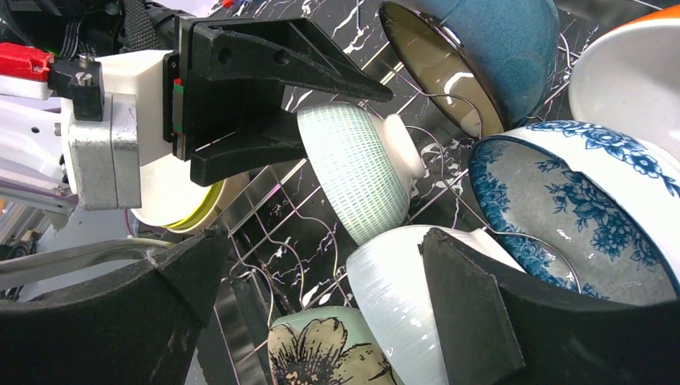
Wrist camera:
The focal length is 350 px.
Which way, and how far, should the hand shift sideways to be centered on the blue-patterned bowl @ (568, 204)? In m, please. 0.147 m to the right
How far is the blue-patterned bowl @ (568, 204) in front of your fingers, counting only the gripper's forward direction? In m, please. roughly 0.046 m
